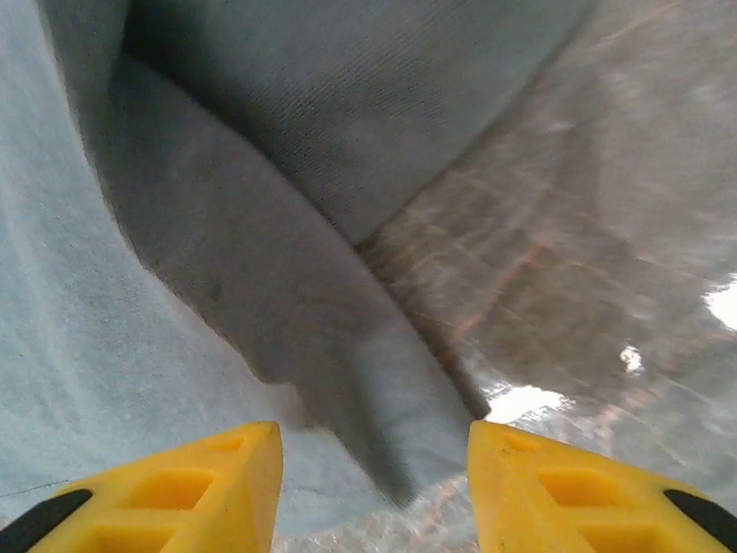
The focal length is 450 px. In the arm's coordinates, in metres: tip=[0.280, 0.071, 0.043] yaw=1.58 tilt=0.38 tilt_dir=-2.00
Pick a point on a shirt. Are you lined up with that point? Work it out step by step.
Shirt: at (392, 426)
Spot straight below the gripper: (401, 393)
Error right in the picture: about -0.002 m
Error up in the picture: about -0.010 m
Picture right, in the arm's axes = (cos(yaw), sin(yaw)) = (cos(1.58), sin(1.58)) = (-0.009, 1.000)
Picture up, in the arm's axes = (-sin(yaw), cos(yaw)) = (-1.000, -0.009)
Move = error right * picture right + error up * picture up = -0.002 * (-0.009, 1.000) + (-0.010) * (-1.000, -0.009) = (0.010, -0.002) m
Target = tip + move = (0.280, 0.071) + (0.010, -0.002) = (0.290, 0.069) m
Distance to move = sqrt(0.010^2 + (-0.002)^2) = 0.010 m
Lined up (within 0.02 m)? 0.010 < 0.02, so yes
